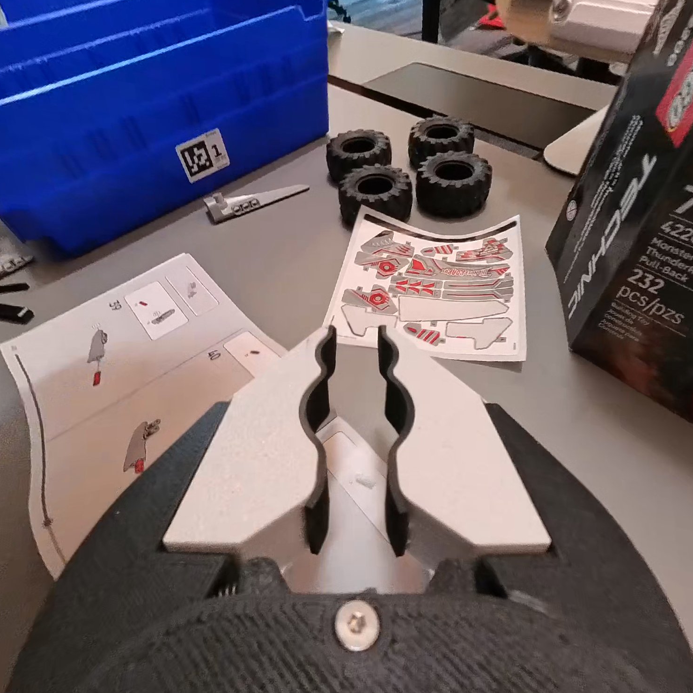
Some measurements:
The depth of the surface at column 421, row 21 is 3.111 m.
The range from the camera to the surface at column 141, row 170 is 0.298 m.
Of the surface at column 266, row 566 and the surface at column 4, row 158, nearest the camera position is the surface at column 266, row 566.
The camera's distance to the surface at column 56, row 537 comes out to 0.169 m.
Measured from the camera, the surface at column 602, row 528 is 0.063 m away.
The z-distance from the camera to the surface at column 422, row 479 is 0.073 m.
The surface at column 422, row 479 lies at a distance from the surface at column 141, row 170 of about 0.324 m.
